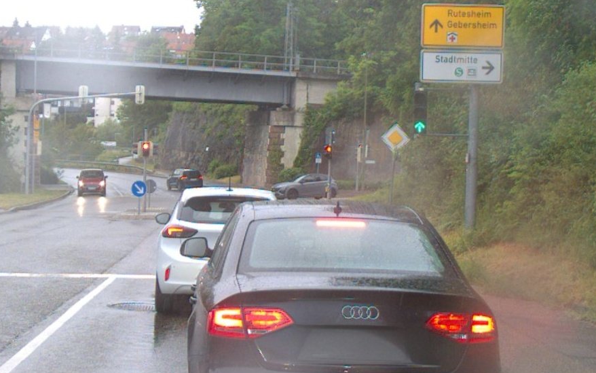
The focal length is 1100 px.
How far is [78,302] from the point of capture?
13395 mm

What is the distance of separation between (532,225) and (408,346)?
14.4 m

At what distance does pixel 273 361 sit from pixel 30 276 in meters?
12.4

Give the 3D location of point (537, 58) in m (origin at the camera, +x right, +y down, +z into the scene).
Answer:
(5.26, -2.68, 24.27)

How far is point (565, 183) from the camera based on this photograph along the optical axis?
18.6 meters

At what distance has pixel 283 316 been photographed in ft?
19.6

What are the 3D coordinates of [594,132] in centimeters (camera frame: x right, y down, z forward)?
(463, -81, 1729)

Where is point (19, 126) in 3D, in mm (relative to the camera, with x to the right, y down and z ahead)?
(-19441, -4023, 75684)

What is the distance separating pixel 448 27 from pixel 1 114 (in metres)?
58.9

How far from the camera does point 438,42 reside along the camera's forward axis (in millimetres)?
21374

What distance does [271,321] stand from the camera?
18.2 feet

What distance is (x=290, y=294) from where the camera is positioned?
220 inches

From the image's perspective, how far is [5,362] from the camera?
29.7 feet

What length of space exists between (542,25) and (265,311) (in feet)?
54.6

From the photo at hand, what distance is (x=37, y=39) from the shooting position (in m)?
68.7

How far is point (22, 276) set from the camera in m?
17.3

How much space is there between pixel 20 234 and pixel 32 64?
1921 inches
